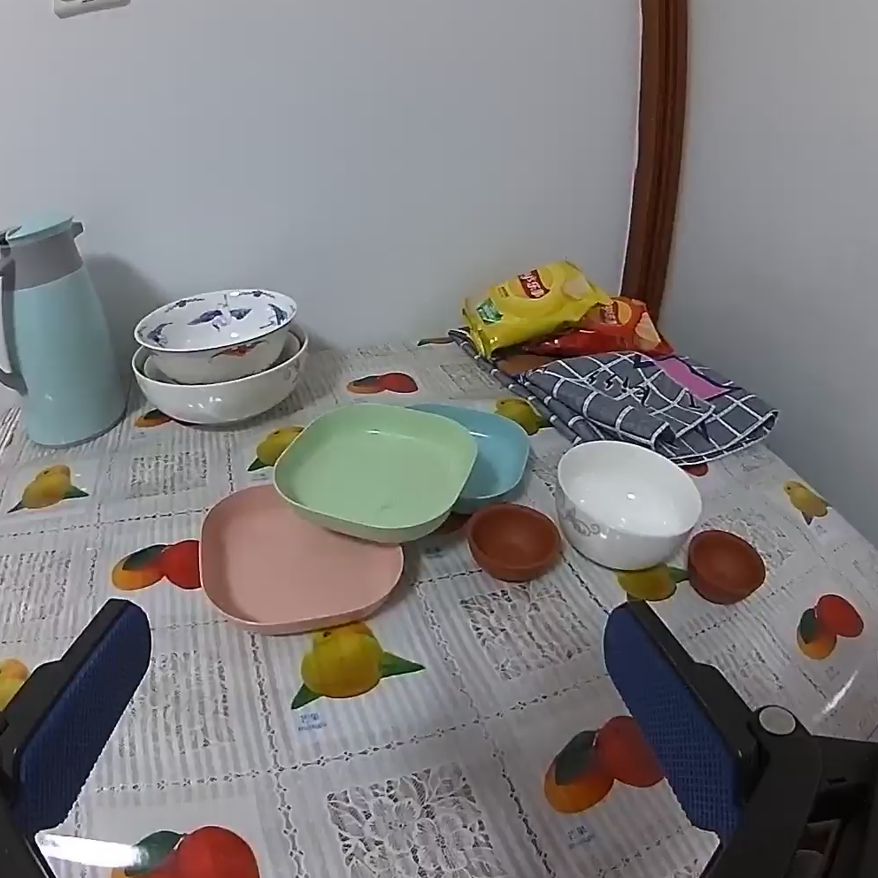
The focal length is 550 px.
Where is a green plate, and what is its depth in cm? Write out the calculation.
Location: (370, 471)
Edge pixels: (286, 448), (460, 492)
Size in the image = sqrt((460 - 286)^2 + (492 - 448)^2) = 179 px
Physical size: about 14.4 cm
Distance = focal length * physical size / size in the image = 550 * 14.4 / 179 = 44.2 cm
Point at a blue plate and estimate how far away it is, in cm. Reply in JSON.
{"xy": [503, 447], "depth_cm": 51.3}
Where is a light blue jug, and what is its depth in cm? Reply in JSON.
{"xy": [65, 372], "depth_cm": 50.0}
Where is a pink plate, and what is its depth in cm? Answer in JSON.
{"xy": [272, 571], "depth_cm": 39.5}
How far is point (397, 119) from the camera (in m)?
0.604
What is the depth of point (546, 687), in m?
0.313
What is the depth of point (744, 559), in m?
0.370
